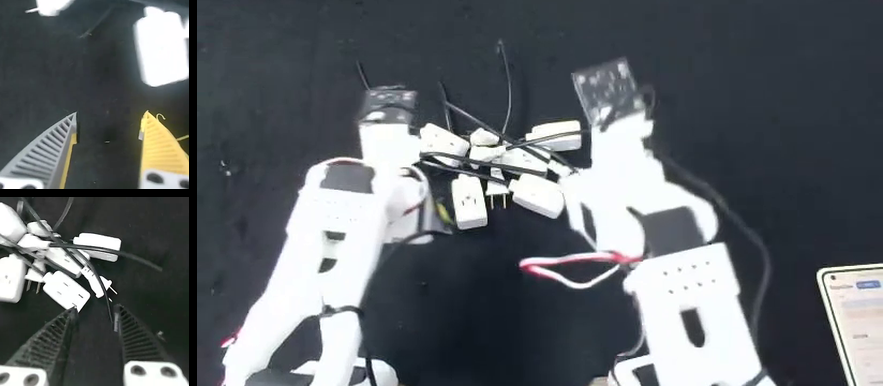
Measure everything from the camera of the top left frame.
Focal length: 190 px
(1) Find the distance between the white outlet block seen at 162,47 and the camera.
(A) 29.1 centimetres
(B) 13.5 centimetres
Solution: B
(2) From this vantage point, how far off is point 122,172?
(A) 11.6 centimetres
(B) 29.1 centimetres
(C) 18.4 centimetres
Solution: C
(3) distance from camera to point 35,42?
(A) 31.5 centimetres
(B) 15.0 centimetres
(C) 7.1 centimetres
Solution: B
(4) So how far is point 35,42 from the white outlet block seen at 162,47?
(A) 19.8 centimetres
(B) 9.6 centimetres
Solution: B
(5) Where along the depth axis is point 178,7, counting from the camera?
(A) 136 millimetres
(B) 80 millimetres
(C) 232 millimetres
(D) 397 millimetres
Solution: A
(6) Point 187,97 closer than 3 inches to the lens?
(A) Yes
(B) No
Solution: B
